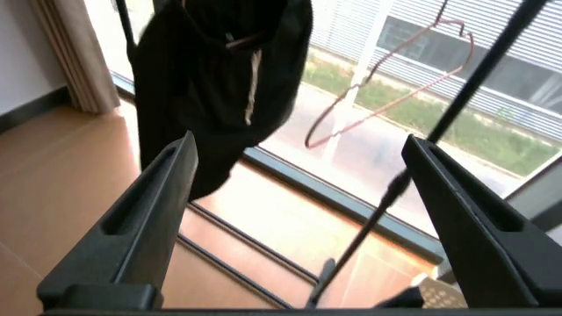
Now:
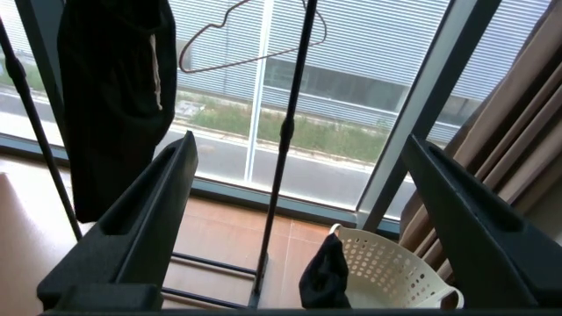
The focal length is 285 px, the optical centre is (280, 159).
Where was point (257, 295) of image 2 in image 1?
[314, 304]
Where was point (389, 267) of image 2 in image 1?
out of view
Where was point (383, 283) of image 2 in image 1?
out of view
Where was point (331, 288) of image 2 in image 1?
out of view
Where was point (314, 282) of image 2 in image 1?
out of view
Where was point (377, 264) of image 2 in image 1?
out of view
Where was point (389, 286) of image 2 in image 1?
out of view
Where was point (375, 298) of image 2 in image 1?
out of view
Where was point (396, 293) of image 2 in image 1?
out of view
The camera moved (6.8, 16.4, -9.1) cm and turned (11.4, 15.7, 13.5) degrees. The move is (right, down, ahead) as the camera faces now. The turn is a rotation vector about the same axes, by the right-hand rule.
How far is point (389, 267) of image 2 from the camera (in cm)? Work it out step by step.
Match in image 1: out of view, so can't triangulate
Depth by eye ≈ 85.4 cm
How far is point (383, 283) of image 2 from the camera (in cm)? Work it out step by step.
Match in image 1: out of view, so can't triangulate
Depth by eye ≈ 86.9 cm
